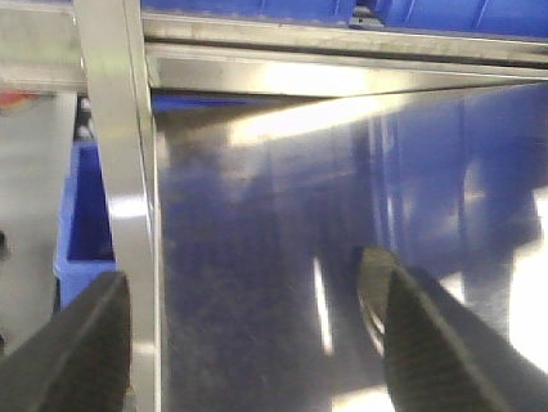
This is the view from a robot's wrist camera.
**Question:** What's the depth of the spot at (206,35) in this frame?
(A) 704mm
(B) 350mm
(C) 1416mm
**Answer:** (A) 704mm

**Question:** Of the two, the spot at (53,384) and the spot at (290,88), which is closest to the camera?
(A) the spot at (53,384)
(B) the spot at (290,88)
**Answer:** (A) the spot at (53,384)

**Question:** Which of the two, the spot at (420,312) or the spot at (175,1), is further from the camera?
(A) the spot at (420,312)
(B) the spot at (175,1)
**Answer:** (B) the spot at (175,1)

**Question:** is the spot at (292,319) behind the spot at (134,161) depth-wise
(A) Yes
(B) No
**Answer:** (B) No

**Question:** How much is the distance from the spot at (175,1) to the spot at (53,384)?
(A) 748mm
(B) 355mm
**Answer:** (A) 748mm

